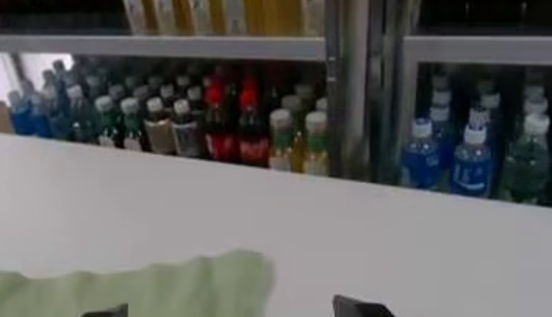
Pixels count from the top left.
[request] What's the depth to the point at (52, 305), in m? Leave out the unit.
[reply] 0.297
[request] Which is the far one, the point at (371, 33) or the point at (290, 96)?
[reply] point at (290, 96)
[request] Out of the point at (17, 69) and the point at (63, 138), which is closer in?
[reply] point at (63, 138)
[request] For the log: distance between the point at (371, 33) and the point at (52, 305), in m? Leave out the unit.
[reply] 0.598
